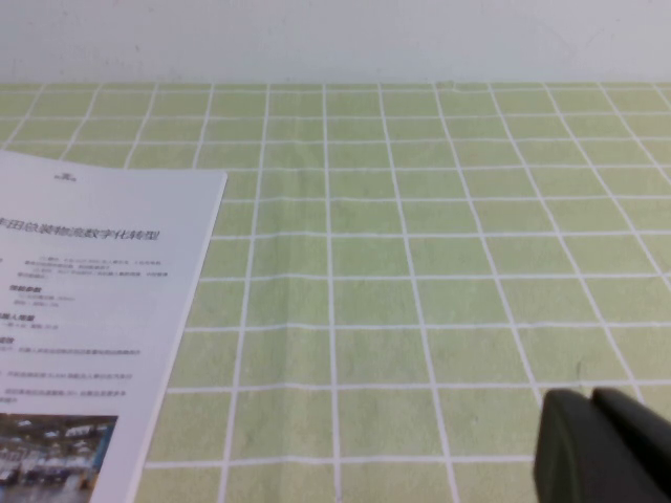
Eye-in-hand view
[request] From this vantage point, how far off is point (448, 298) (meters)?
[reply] 0.362
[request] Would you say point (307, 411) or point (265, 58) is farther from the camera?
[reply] point (265, 58)
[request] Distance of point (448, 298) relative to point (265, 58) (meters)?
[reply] 0.308
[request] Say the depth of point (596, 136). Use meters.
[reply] 0.509
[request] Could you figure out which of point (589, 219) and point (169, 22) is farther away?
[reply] point (169, 22)
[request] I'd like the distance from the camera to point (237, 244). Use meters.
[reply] 0.394
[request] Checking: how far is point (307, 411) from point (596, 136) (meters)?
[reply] 0.349
